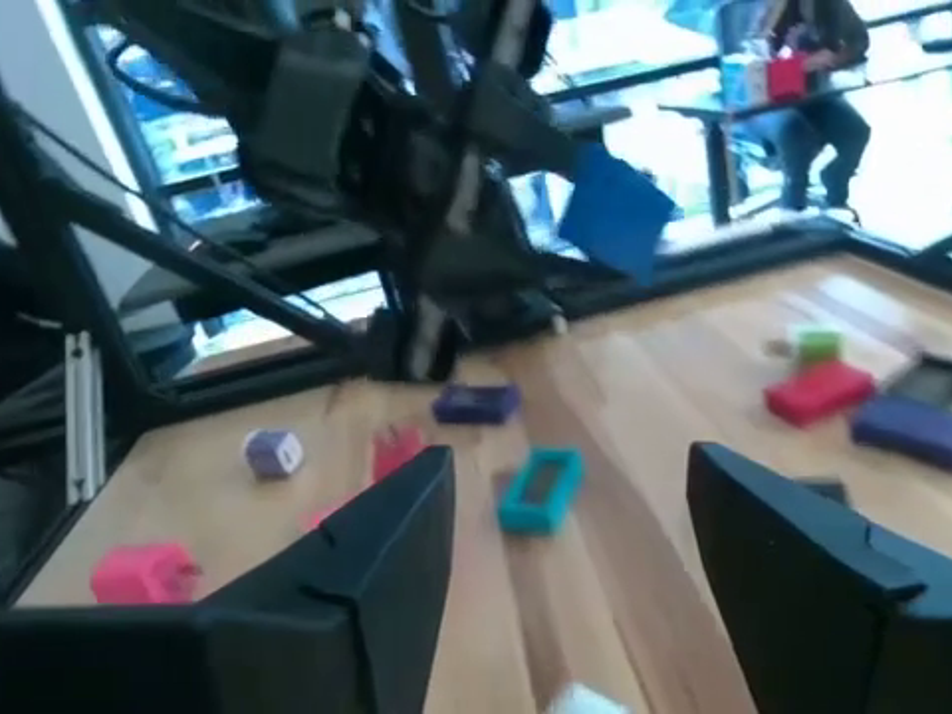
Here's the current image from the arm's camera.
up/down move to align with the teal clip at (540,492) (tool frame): 16 cm down
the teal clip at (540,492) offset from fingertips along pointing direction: 24 cm
